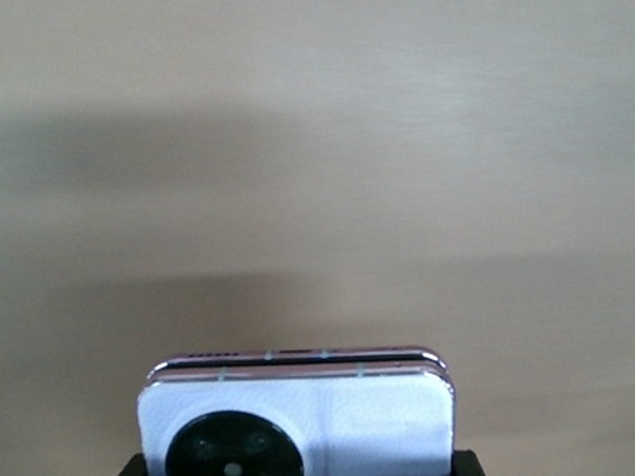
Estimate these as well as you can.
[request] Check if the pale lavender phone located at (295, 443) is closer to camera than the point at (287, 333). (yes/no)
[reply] Yes.
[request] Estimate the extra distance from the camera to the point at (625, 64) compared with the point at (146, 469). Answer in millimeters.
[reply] Around 99 millimeters.
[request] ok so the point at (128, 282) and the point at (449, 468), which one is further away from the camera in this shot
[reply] The point at (128, 282).
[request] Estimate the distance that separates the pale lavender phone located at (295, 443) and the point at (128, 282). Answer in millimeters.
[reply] Around 143 millimeters.
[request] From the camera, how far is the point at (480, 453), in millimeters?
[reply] Around 273 millimeters.
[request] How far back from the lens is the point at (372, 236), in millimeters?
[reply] Around 249 millimeters.
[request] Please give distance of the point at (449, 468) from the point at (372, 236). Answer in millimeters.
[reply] Around 130 millimeters.
